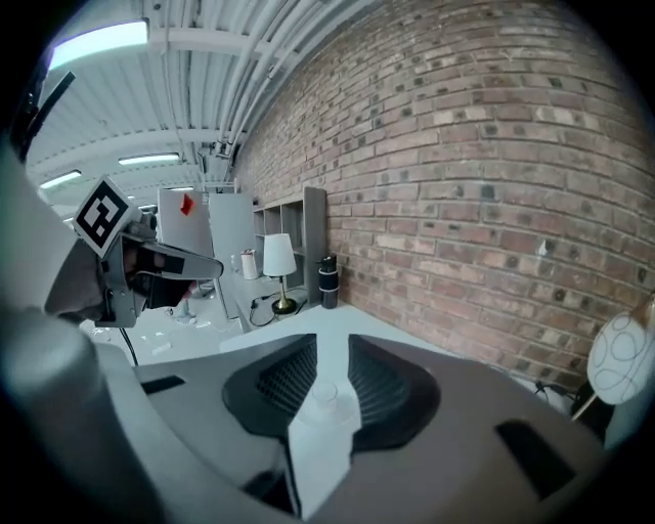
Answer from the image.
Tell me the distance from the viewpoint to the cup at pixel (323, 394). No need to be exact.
30 centimetres

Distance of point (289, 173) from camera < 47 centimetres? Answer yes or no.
No

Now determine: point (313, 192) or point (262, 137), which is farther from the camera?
Point (262, 137)

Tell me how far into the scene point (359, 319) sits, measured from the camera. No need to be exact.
65 centimetres

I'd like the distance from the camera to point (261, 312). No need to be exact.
72 centimetres

